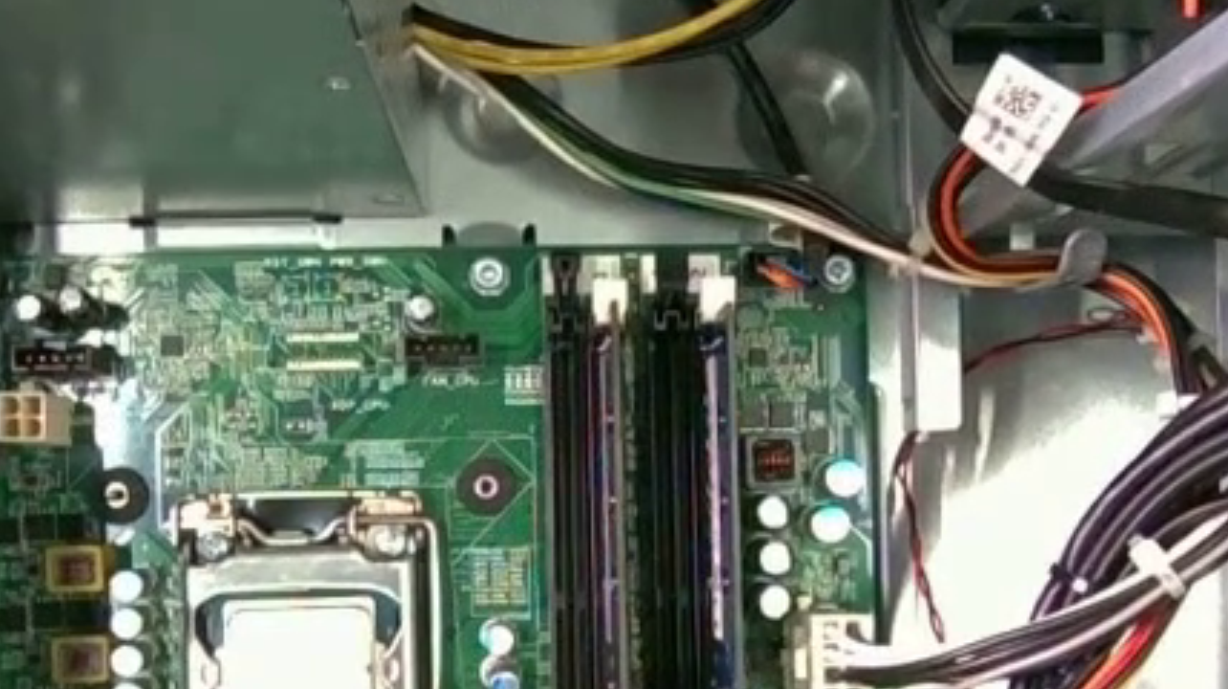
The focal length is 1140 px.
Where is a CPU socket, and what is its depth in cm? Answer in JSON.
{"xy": [302, 592], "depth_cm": 22.9}
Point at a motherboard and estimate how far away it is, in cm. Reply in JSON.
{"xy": [205, 667], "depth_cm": 22.6}
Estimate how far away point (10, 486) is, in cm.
23.0
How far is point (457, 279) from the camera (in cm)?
23.5
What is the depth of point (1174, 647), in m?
0.26
